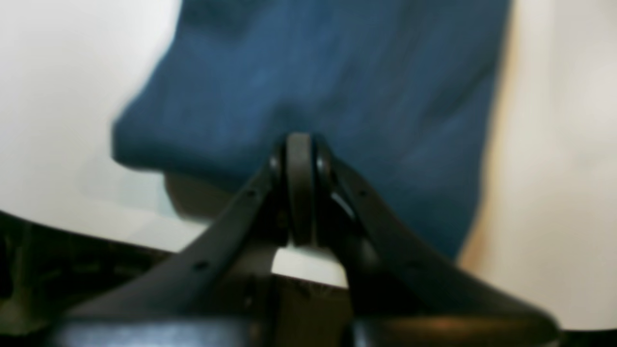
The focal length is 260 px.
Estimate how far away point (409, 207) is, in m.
0.151
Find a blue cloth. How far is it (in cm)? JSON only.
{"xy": [365, 71], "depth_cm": 16.4}
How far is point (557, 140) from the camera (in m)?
0.170
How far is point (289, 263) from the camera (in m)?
0.158
